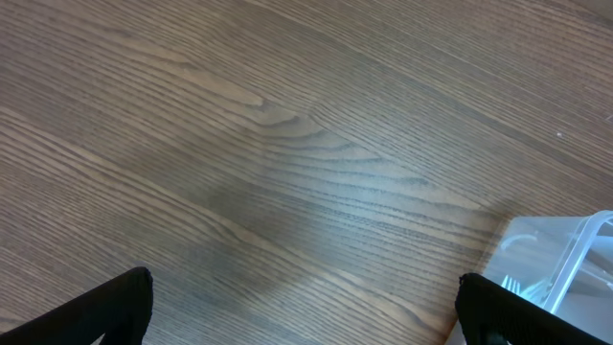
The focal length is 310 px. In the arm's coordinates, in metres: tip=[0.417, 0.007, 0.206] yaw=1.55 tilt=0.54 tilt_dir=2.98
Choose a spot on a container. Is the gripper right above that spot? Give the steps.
Container: pixel (550, 264)
Spot straight below the gripper: (287, 225)
Gap right in the picture ≈ 0.202 m
Gap up in the picture ≈ -0.023 m
Picture right, in the arm's axes = (cos(yaw), sin(yaw)) = (cos(1.55), sin(1.55)) = (0.021, 1.000)
Picture up, in the arm's axes = (-sin(yaw), cos(yaw)) = (-1.000, 0.021)
Move = gap right × picture right + gap up × picture up = 0.202 × (0.021, 1.000) + (-0.023) × (-1.000, 0.021) = (0.027, 0.202) m
New position = tip + move = (0.417, 0.007) + (0.027, 0.202) = (0.444, 0.209) m
Distance to move = √(0.027² + 0.202²) = 0.204 m
Lined up (within 0.02 m)? 0.204 ≥ 0.02, so no
